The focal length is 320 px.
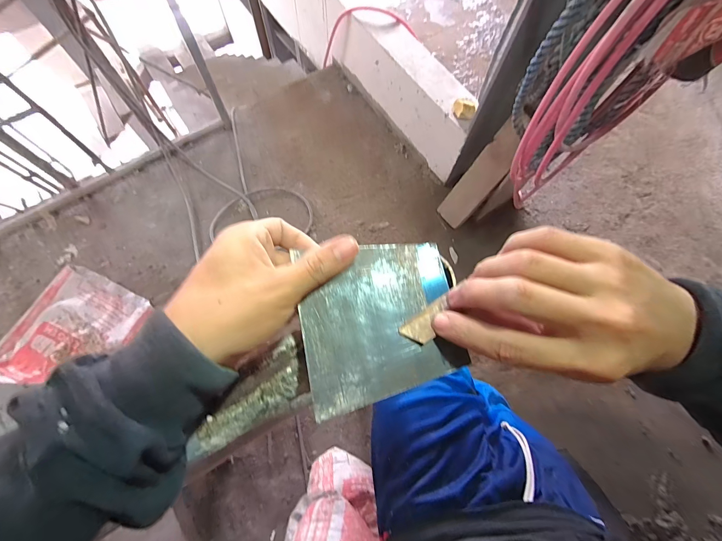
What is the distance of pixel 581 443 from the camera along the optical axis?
127.1 cm

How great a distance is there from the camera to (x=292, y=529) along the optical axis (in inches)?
35.49

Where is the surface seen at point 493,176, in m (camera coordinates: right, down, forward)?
(0.535, -0.382, 1.306)

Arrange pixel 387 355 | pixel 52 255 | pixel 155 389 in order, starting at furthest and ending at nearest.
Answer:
1. pixel 52 255
2. pixel 387 355
3. pixel 155 389

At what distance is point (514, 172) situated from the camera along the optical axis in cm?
95.6

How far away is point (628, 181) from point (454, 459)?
1.82 meters

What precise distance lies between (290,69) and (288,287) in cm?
224.8

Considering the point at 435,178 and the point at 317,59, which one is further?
the point at 317,59

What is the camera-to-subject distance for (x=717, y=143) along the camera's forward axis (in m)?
1.70

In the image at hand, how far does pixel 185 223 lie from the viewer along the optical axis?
1554mm

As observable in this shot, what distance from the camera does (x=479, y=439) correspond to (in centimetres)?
49.3

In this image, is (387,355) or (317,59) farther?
(317,59)

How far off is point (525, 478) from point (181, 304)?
0.52 m

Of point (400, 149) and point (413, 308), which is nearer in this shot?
point (413, 308)

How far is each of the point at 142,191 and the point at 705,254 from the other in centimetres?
263.7

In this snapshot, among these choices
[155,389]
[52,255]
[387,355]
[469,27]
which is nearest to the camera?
[155,389]

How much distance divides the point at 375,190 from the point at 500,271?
1.48 meters

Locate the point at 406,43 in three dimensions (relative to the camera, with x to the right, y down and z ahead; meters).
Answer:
(0.202, -1.017, 1.446)

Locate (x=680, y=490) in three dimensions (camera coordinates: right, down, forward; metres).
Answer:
(1.088, 0.752, 1.100)

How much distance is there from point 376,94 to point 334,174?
473 millimetres

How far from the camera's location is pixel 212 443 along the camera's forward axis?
20.5 centimetres

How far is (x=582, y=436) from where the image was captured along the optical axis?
1274 mm

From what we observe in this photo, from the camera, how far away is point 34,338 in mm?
1303
